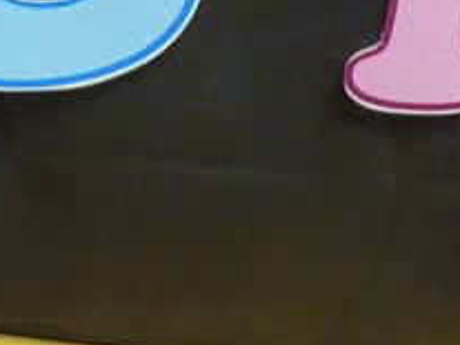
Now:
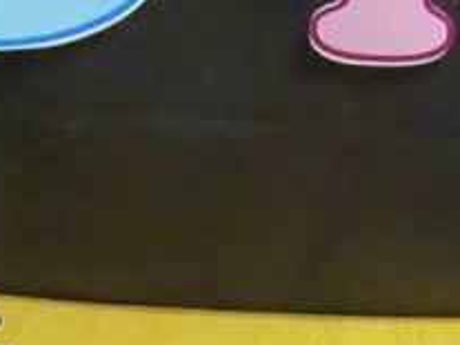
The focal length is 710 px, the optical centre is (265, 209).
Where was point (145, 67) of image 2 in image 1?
[172, 110]
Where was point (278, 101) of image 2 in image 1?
[311, 147]
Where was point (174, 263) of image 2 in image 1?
[198, 310]
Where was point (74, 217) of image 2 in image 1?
[95, 261]
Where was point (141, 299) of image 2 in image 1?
[162, 344]
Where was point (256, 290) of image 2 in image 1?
[283, 339]
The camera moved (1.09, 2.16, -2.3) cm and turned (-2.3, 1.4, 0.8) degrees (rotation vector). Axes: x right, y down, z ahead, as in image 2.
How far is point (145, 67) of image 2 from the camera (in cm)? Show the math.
Same point in image 1: (172, 110)
Lens distortion: too large to triangulate
Depth by eye: about 55.7 cm
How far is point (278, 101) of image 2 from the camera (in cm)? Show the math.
Same point in image 1: (311, 147)
Lens distortion: too large to triangulate
Depth by eye: about 57.5 cm
